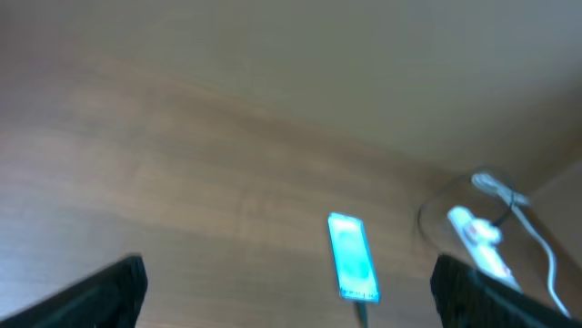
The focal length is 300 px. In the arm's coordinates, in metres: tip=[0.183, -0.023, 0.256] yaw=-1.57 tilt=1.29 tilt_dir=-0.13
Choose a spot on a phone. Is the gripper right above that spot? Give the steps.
Phone: at (350, 249)
Going straight down, the gripper lands: below the picture
Error right in the picture ≈ 0.231 m
Error up in the picture ≈ 0.210 m
Picture right, in the arm's axes = (cos(yaw), sin(yaw)) = (cos(-1.57), sin(-1.57)) = (0.001, -1.000)
Picture up, in the arm's axes = (-sin(yaw), cos(yaw)) = (1.000, 0.001)
Move = error right · picture right + error up · picture up = 0.231 · (0.001, -1.000) + 0.210 · (1.000, 0.001) = (0.210, -0.231) m
Target = tip + move = (0.183, -0.023) + (0.210, -0.231) = (0.393, -0.254) m
Distance to move = √(0.210² + (-0.231)²) = 0.312 m
Lined up (within 0.02 m)? 0.312 ≥ 0.02, so no
